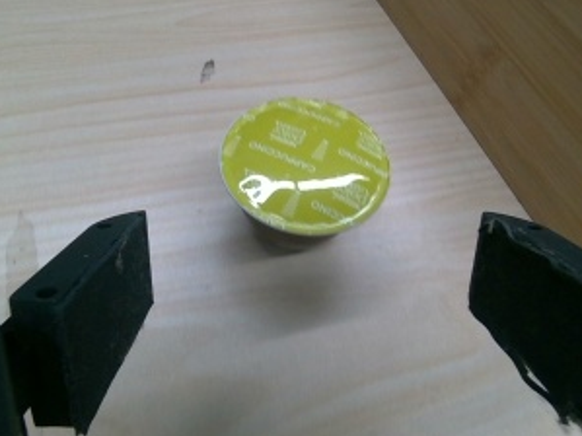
(1) Please compute the straight-line distance between the spot at (108, 14) and the spot at (398, 390). (Unit: cm)
Solution: 22.2 centimetres
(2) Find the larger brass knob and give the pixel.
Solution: Not in the image
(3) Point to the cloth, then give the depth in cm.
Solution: Not found
(4) So how far is the spot at (481, 4) from the spot at (10, 166)? (Unit: cm)
Solution: 20.2 centimetres
